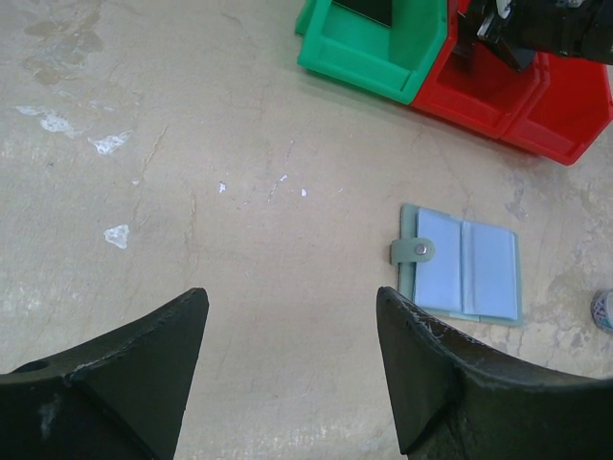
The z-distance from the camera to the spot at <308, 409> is 11.5 in.
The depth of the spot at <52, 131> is 10.3 in.
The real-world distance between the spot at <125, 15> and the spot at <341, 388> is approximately 13.9 in.
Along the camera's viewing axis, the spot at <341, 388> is 12.1 in out.
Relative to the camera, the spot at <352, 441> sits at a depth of 11.9 in.
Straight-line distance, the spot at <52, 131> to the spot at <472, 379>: 12.0 in.
